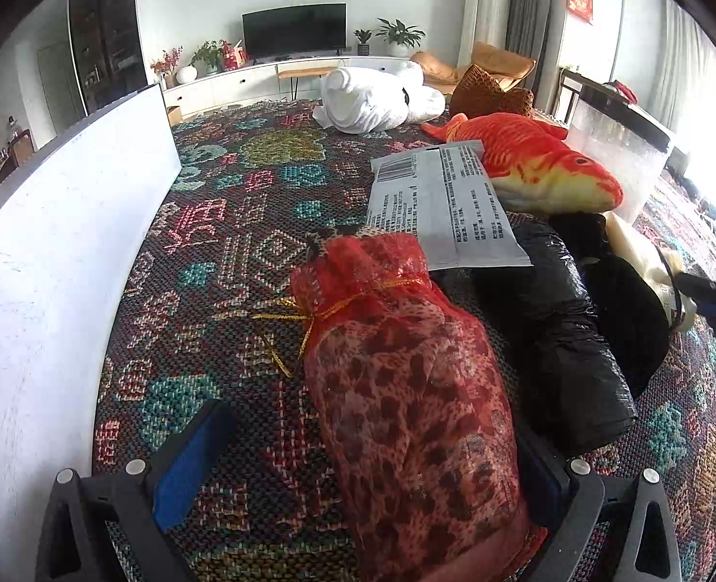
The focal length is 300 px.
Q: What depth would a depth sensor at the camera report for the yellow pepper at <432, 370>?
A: I can't tell, because I don't see any yellow pepper.
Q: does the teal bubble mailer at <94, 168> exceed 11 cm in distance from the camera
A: I don't see a teal bubble mailer.
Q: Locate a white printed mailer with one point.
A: <445, 206>
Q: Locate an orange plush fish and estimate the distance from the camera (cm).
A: <532, 162>, 15.0 cm
